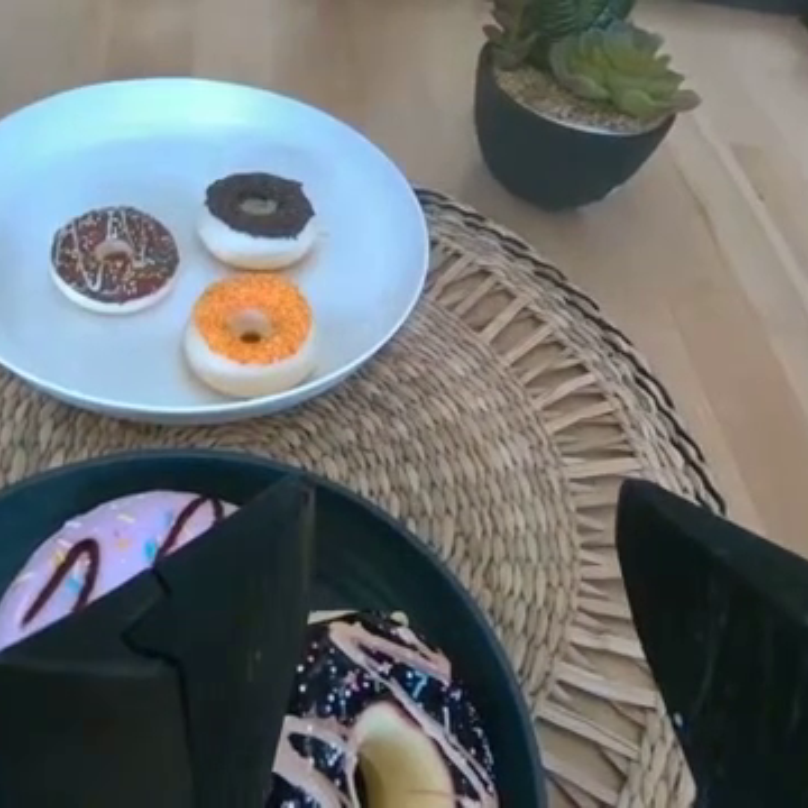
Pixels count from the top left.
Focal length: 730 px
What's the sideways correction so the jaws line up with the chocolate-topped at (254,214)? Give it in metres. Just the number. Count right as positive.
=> -0.076
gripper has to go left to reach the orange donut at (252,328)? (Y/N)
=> Y.
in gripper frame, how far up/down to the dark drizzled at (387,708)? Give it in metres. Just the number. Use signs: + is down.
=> 0.075
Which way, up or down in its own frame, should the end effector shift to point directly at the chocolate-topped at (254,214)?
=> up
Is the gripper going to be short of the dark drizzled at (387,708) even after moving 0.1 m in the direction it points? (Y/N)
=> N.
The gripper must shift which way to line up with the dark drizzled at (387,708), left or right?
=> left
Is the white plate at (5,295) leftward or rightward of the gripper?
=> left
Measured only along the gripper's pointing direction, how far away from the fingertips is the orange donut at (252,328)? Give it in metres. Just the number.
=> 0.170
